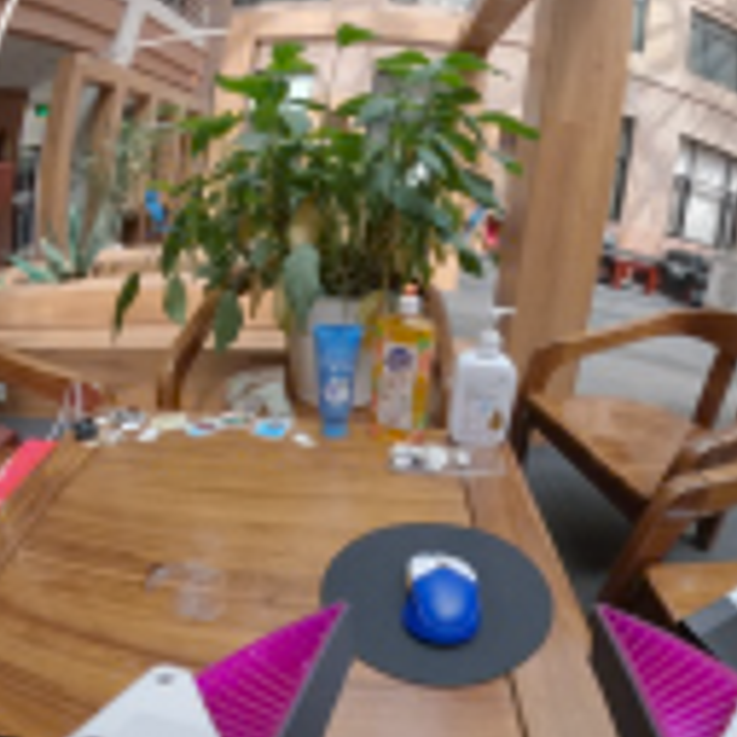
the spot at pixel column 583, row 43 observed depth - 1.390m
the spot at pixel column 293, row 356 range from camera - 1.200m
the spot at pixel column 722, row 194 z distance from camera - 5.588m
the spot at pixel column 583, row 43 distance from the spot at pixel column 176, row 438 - 1.727m
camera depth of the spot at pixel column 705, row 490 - 0.649m
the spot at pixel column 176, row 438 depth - 0.692m
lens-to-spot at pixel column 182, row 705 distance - 0.084m
